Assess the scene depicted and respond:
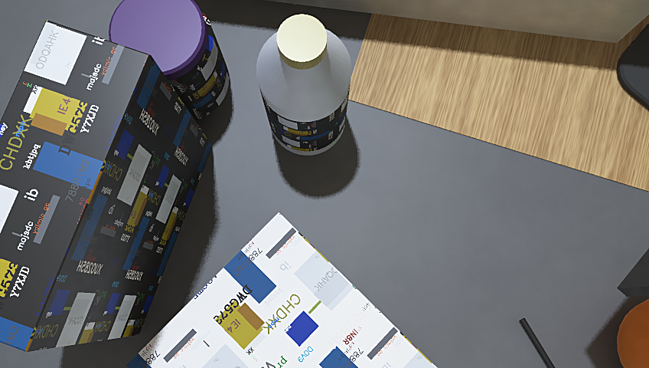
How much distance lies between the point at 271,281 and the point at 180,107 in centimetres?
15.2

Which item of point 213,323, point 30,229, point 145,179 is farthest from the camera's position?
point 213,323

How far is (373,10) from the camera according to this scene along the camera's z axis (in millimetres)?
569

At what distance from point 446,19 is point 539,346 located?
0.924ft

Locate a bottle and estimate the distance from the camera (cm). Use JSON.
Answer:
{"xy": [304, 85], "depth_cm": 41.7}

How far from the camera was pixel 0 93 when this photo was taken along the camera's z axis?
0.561m

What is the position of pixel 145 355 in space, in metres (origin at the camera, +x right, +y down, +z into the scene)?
(-0.134, 0.128, 0.490)

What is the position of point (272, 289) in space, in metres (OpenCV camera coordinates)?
(-0.040, 0.080, 0.500)

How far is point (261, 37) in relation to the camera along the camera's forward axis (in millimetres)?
572

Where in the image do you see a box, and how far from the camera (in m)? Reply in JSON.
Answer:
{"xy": [89, 190], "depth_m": 0.338}

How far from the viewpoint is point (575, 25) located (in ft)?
1.803

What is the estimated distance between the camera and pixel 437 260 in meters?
0.538

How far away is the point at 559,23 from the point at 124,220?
384mm

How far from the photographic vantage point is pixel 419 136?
0.556 meters

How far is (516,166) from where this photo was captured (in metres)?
0.552

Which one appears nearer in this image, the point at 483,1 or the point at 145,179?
the point at 145,179

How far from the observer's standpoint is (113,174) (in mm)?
357

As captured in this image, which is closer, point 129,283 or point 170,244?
point 129,283

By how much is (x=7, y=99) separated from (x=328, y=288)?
318 millimetres
